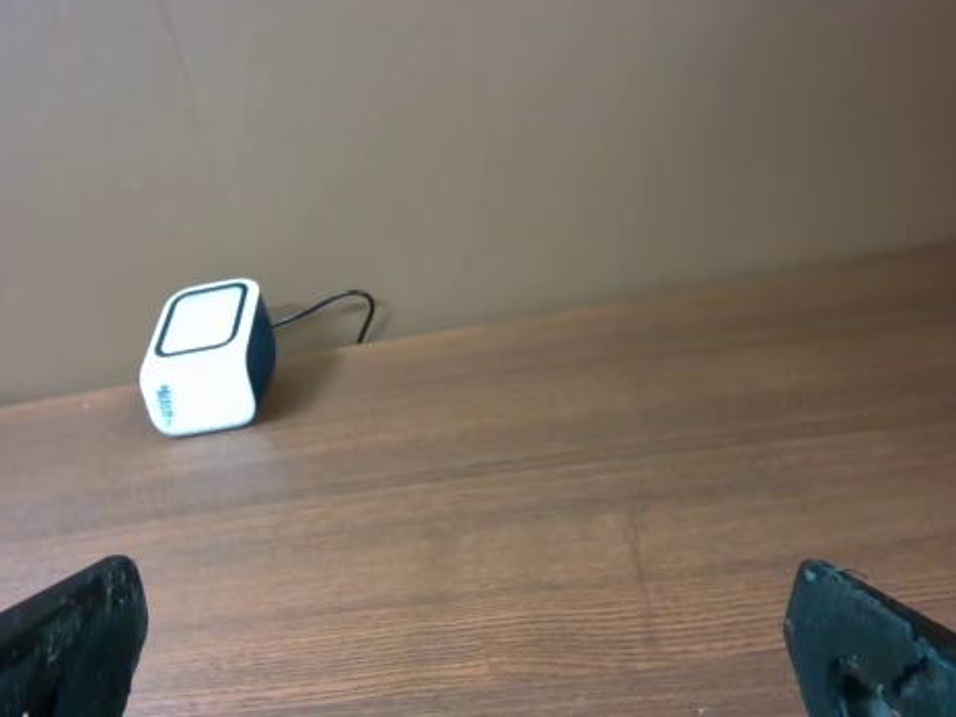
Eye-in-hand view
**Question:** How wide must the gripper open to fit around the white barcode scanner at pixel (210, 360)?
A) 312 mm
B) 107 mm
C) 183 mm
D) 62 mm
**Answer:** B

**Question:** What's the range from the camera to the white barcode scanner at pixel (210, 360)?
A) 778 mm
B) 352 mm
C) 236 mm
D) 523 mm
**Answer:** D

